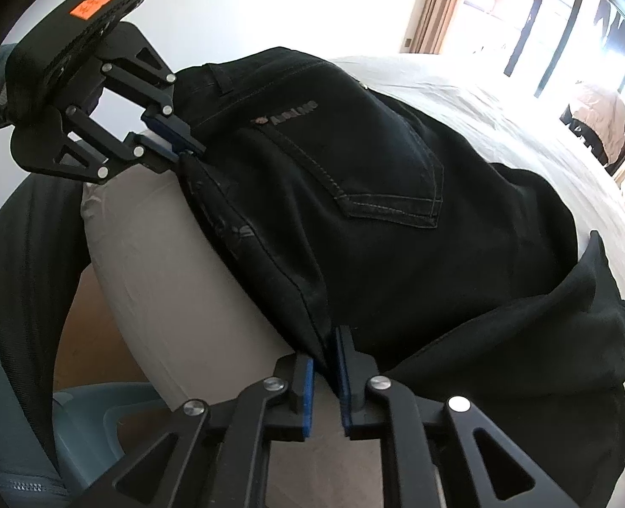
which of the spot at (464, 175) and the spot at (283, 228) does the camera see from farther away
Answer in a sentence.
Out of the spot at (464, 175) and the spot at (283, 228), the one further from the camera is the spot at (464, 175).
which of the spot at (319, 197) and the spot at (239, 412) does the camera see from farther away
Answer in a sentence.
Out of the spot at (319, 197) and the spot at (239, 412), the one further from the camera is the spot at (319, 197).
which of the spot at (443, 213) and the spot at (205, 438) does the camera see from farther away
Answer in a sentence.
Out of the spot at (443, 213) and the spot at (205, 438), the one further from the camera is the spot at (443, 213).
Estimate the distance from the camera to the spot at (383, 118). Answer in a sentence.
The z-distance from the camera to the spot at (383, 118) is 0.184 m.
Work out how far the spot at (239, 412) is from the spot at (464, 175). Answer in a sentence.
The estimated distance from the spot at (464, 175) to the spot at (239, 412) is 0.233 m.
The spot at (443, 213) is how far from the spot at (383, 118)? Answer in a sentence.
The real-world distance between the spot at (383, 118) and the spot at (443, 213) is approximately 0.088 m.
